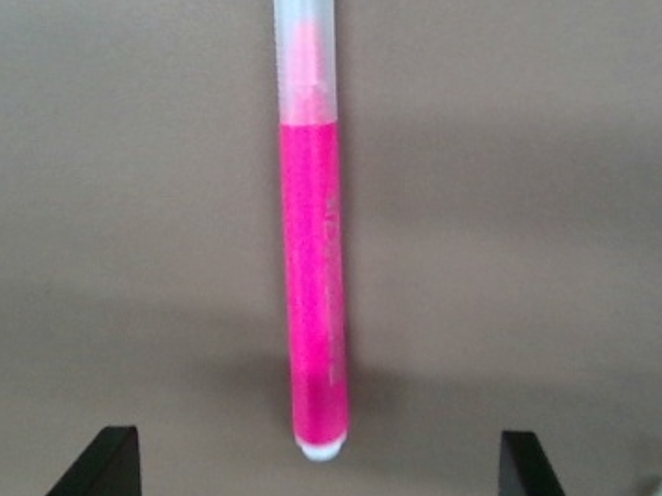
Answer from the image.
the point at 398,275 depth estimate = 20.7 centimeters
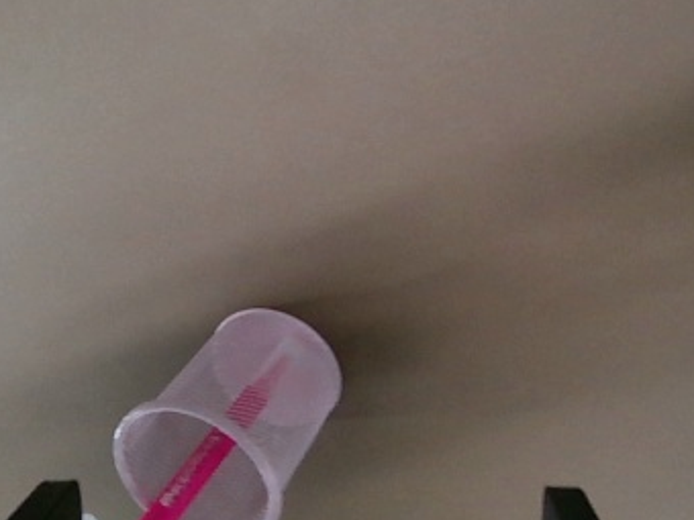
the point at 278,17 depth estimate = 36.8 centimeters
